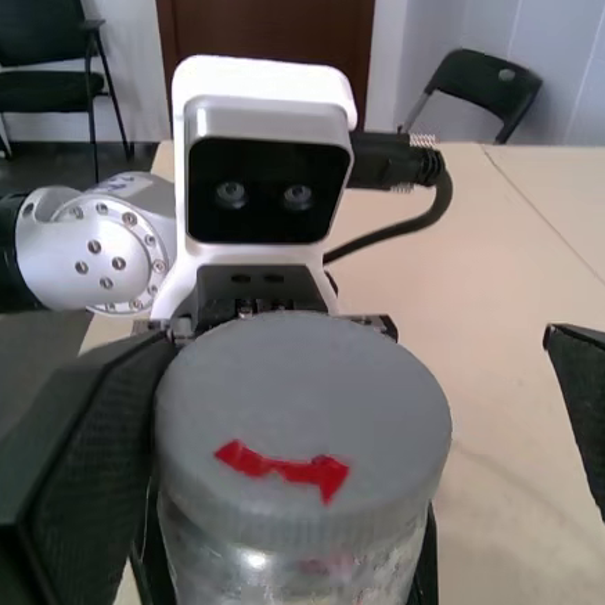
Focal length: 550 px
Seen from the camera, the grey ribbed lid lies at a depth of 3.0 inches.
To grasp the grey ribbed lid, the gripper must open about 1.7 inches.
